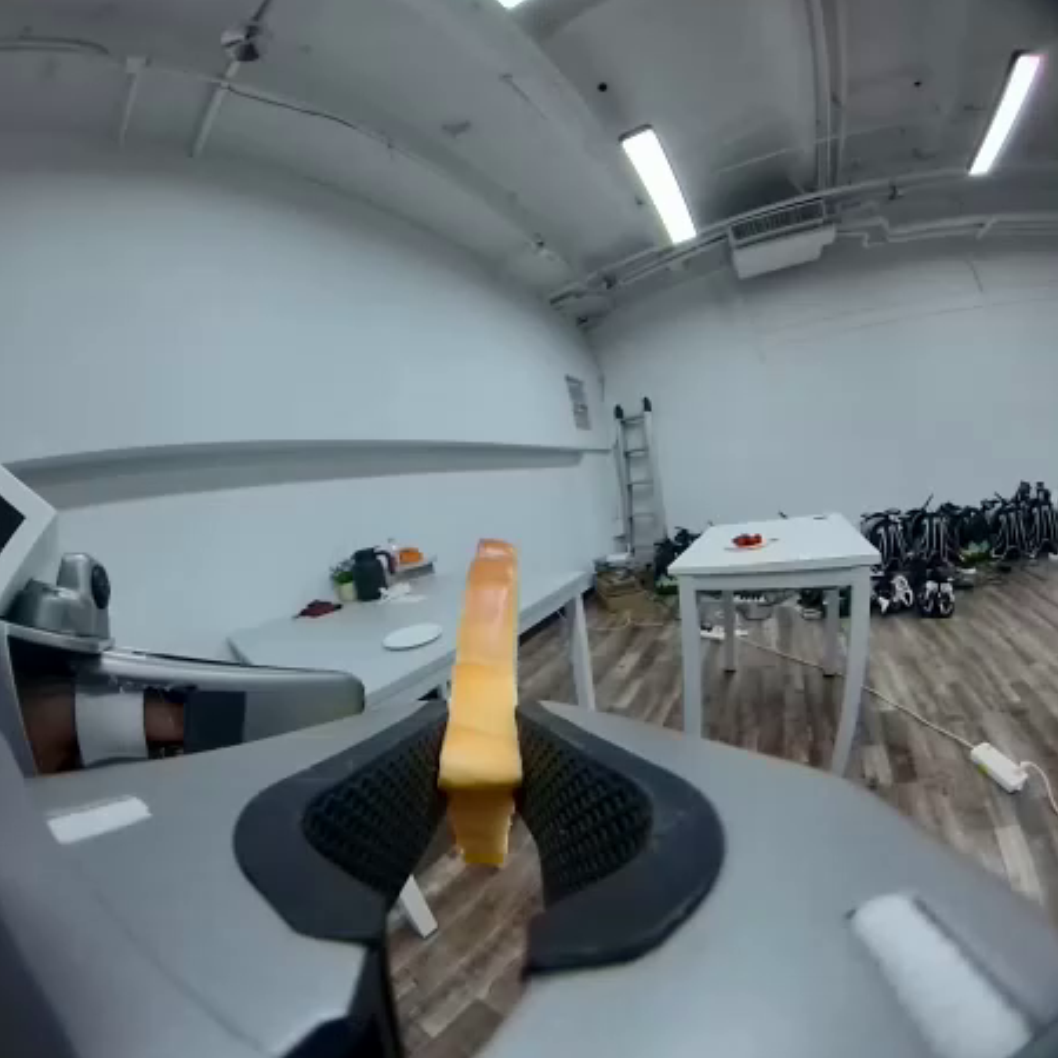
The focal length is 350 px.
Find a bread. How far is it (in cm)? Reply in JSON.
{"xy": [485, 678], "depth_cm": 11.2}
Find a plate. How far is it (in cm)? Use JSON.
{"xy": [412, 635], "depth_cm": 86.9}
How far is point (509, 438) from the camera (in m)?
2.407
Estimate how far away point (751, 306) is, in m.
2.690
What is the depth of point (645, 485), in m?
3.647
